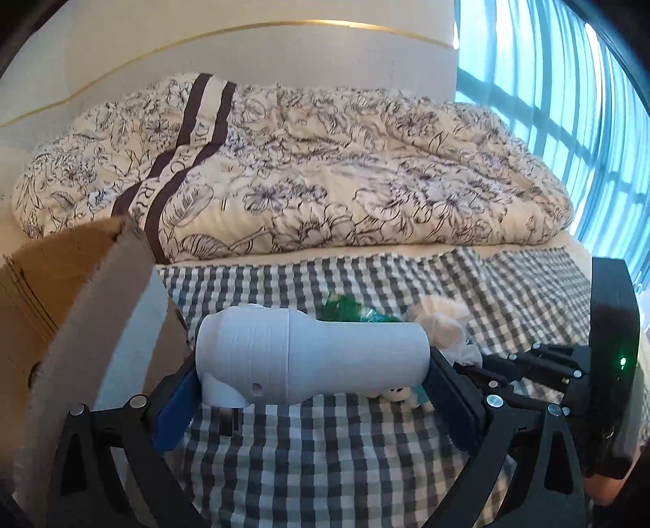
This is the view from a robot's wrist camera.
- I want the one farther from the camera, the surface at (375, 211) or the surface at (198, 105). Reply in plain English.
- The more distant is the surface at (198, 105).
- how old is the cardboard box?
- Can't tell the box's age from a photo.
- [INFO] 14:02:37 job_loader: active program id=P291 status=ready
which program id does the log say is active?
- The active program id is P291.
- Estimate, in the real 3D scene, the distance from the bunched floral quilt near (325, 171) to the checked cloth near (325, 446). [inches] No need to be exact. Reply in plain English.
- Estimated: 15 inches.
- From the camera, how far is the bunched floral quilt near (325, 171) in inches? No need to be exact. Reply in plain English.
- Approximately 15 inches.
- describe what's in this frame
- Black gripper jaws on either side of a white cylindrical device above a checked bed cover, with a bunched floral quilt behind, a cardboard box on the left and blue curtains on the right.
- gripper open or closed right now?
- Open, jaws spread apart
